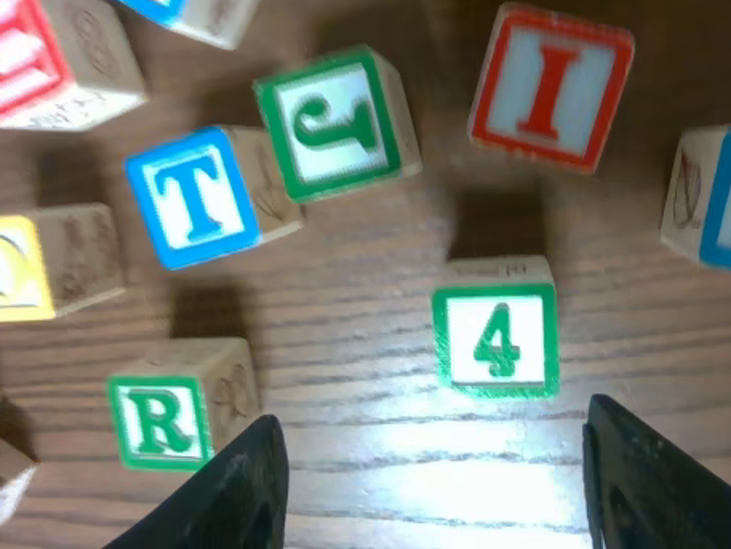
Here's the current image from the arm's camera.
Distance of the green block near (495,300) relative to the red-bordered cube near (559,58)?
56 millimeters
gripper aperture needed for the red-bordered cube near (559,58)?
30 millimeters
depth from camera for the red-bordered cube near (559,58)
112 millimeters
